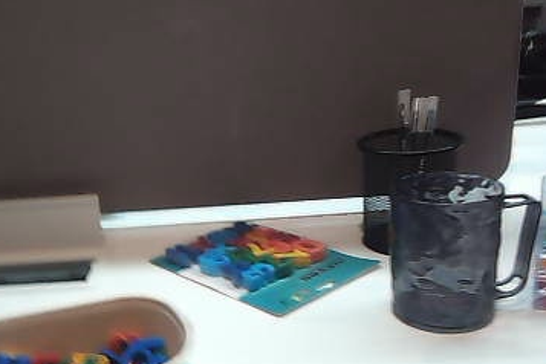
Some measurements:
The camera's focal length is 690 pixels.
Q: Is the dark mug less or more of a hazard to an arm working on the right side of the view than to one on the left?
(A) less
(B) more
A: B
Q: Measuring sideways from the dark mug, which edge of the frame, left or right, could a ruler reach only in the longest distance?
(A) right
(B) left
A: B
